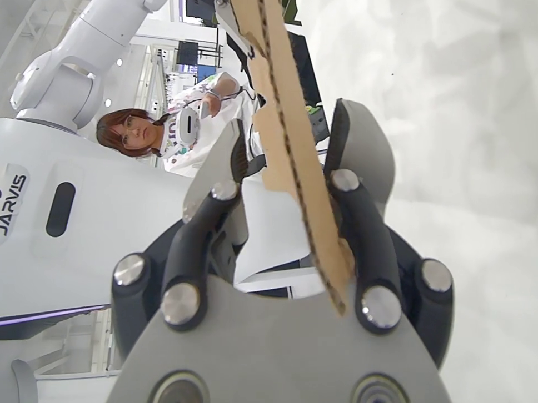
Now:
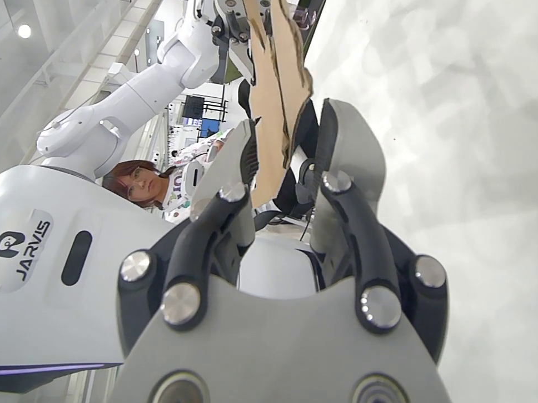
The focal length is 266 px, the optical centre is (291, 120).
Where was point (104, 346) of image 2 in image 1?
[100, 290]
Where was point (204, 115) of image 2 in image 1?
[199, 61]
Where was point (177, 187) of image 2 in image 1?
[172, 134]
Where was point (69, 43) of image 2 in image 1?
out of view
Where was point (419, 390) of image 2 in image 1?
on the gripper
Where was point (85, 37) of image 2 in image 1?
out of view
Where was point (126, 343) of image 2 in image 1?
on the gripper
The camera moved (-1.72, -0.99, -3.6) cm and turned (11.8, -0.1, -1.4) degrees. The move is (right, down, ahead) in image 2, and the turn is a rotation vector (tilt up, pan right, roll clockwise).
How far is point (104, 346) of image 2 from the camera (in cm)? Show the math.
In image 1: (100, 290)
Lens distortion: too large to triangulate
Depth by eye ≈ 32.3 cm
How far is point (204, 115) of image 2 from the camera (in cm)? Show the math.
In image 1: (199, 61)
Lens distortion: small
Without the rotation = (199, 61) rotated by (-11.8, 0.1, 1.4) degrees = (203, 115)
Shift in x = 203 − 204 = -1 px, too small to triangulate
Depth by eye ≈ 559.9 cm
